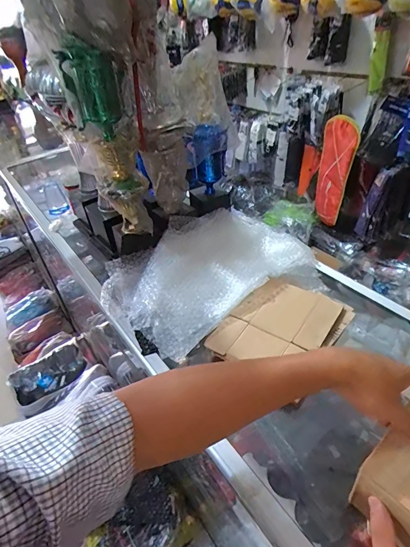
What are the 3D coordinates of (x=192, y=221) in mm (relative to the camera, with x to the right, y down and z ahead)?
(-29, -121, 794)

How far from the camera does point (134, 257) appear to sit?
0.726m

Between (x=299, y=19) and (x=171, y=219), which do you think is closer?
(x=171, y=219)

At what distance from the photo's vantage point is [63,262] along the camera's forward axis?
7.170 feet

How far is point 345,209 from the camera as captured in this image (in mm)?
2055

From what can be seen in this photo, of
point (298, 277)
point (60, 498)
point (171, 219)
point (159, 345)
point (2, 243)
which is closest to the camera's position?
point (60, 498)

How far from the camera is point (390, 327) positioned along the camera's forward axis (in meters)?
1.837

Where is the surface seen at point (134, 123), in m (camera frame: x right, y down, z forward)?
(-0.132, -0.283, 0.650)

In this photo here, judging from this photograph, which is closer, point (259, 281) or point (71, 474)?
point (71, 474)

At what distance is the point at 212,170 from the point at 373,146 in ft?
4.122

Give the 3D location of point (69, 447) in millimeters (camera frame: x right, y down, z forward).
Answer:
(-110, 141, 278)

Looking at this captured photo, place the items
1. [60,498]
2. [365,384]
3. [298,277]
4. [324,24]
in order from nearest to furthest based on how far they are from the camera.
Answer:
1. [60,498]
2. [365,384]
3. [298,277]
4. [324,24]

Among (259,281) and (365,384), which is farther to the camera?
(259,281)

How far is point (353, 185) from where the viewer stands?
1.953 metres

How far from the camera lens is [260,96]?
2588 millimetres

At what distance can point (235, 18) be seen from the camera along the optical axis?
230.1 cm

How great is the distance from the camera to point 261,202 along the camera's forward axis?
2722 millimetres

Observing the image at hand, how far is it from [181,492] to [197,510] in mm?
64

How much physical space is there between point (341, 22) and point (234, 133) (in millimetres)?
877

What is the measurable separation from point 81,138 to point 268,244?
456mm

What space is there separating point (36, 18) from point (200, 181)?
0.421m

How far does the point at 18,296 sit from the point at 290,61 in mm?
2270

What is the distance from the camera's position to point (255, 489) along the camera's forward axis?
1.393ft
